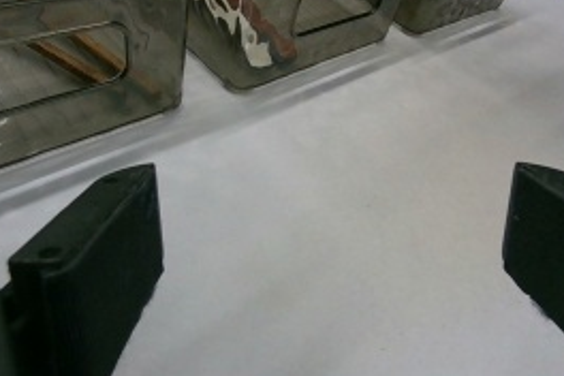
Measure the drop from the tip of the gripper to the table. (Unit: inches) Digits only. 3.6
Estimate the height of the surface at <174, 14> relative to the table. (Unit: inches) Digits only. 2.4
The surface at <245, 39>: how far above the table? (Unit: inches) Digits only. 1.5
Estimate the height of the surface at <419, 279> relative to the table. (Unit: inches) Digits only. 0.0
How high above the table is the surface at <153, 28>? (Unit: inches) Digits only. 2.2
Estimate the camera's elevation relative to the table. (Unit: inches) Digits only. 6.8
